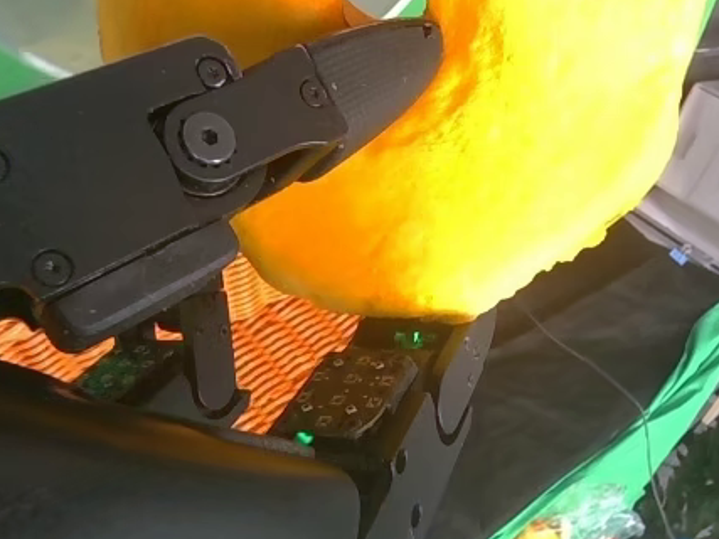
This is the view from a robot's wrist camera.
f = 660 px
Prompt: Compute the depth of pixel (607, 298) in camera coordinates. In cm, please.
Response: 113.7 cm.

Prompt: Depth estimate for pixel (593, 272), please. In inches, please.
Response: 46.3 in.

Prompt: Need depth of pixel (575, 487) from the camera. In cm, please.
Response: 96.1 cm.

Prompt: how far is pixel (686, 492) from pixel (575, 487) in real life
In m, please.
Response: 4.177 m.

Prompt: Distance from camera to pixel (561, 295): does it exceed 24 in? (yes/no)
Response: Yes.

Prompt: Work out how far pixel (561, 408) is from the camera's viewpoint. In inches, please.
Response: 39.2 in.

